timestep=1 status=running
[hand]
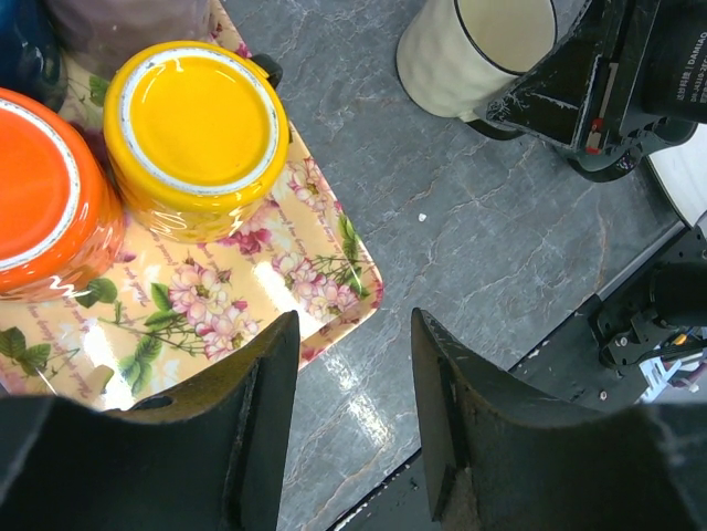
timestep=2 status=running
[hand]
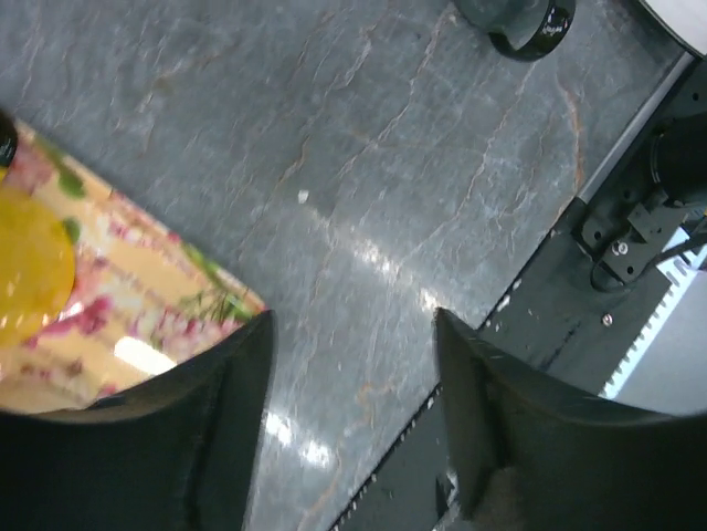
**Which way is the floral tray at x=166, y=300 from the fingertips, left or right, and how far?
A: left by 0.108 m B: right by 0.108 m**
A

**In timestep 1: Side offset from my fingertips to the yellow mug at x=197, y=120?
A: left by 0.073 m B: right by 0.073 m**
A

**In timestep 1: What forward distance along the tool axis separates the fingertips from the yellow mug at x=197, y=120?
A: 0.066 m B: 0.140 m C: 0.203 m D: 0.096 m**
D

